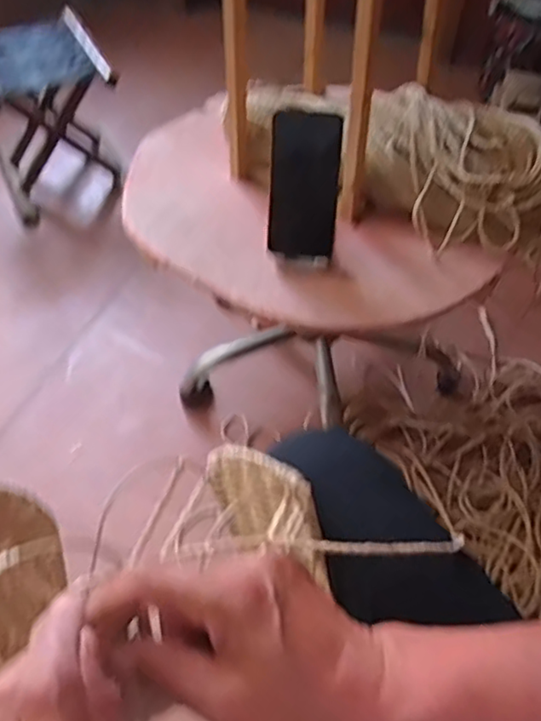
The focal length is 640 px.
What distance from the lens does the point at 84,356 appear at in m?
1.182

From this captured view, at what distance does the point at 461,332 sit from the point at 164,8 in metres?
1.524

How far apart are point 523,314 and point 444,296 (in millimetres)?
606

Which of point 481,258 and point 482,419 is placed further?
point 482,419

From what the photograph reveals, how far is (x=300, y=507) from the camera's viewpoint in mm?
454

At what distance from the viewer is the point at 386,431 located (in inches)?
41.16

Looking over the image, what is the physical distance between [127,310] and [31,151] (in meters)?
0.477

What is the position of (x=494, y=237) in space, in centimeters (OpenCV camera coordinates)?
(26.6, -14.7, 75.2)

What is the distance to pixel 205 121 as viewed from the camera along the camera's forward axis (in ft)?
3.121

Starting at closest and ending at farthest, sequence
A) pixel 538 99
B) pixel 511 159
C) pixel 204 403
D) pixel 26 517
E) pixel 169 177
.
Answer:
1. pixel 26 517
2. pixel 511 159
3. pixel 169 177
4. pixel 204 403
5. pixel 538 99

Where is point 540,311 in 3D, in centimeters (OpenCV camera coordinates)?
(54.3, -10.0, 127.6)

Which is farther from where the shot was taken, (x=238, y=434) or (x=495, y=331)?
(x=495, y=331)

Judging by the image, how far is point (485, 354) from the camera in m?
1.237

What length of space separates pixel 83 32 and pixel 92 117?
0.840ft

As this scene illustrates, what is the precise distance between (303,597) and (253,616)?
1.41 inches

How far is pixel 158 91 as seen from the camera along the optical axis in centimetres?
224.9

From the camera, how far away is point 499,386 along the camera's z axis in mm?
1122

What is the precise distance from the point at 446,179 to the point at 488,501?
1.599ft

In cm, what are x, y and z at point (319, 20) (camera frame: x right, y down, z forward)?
(6.5, -45.0, 83.7)

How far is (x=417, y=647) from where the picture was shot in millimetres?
353

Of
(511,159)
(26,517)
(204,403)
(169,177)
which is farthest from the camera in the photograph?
(204,403)

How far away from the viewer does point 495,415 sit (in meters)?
1.089

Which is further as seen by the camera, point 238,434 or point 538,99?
point 538,99
